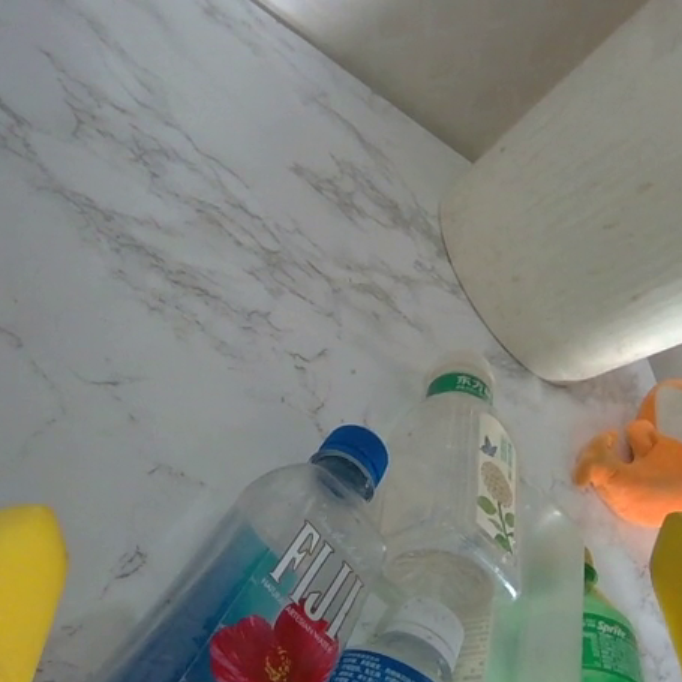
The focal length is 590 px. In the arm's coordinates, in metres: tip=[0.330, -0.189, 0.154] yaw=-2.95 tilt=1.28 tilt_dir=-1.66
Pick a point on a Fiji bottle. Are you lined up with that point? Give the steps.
Fiji bottle: pixel (267, 607)
Where the gripper would land if lowered straight down: (51, 658)
Offset right in the image ~ 0.042 m
Offset up in the image ~ 0.013 m
Image right, in the arm's axes = (cos(yaw), sin(yaw)) = (cos(-2.95), sin(-2.95)) = (-0.982, -0.190)
Image up, in the arm's axes = (-sin(yaw), cos(yaw)) = (0.190, -0.982)
Move = offset right * image right + offset up * image up = 0.042 * (-0.982, -0.190) + 0.013 * (0.190, -0.982) = (-0.039, -0.021) m
Goal = tip + move = (0.330, -0.189) + (-0.039, -0.021) = (0.291, -0.210) m
Length of the move = sqrt((-0.039)**2 + (-0.021)**2) = 0.044 m
Lined up (within 0.02 m)? 0.044 >= 0.02, so no
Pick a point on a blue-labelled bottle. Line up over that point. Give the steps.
Blue-labelled bottle: pixel (381, 678)
Where the gripper would land if lowered straight down: (51, 658)
Offset right in the image ~ 0.089 m
Offset up in the image ~ -0.001 m
Image right, in the arm's axes = (cos(yaw), sin(yaw)) = (cos(-2.95), sin(-2.95)) = (-0.982, -0.190)
Image up, in the arm's axes = (-sin(yaw), cos(yaw)) = (0.190, -0.982)
Move = offset right * image right + offset up * image up = 0.089 * (-0.982, -0.190) + (-0.001) * (0.190, -0.982) = (-0.088, -0.016) m
Goal = tip + move = (0.330, -0.189) + (-0.088, -0.016) = (0.242, -0.205) m
Length of the move = sqrt((-0.088)**2 + (-0.016)**2) = 0.089 m
Lined up to begin with (within 0.02 m)? 0.089 >= 0.02, so no
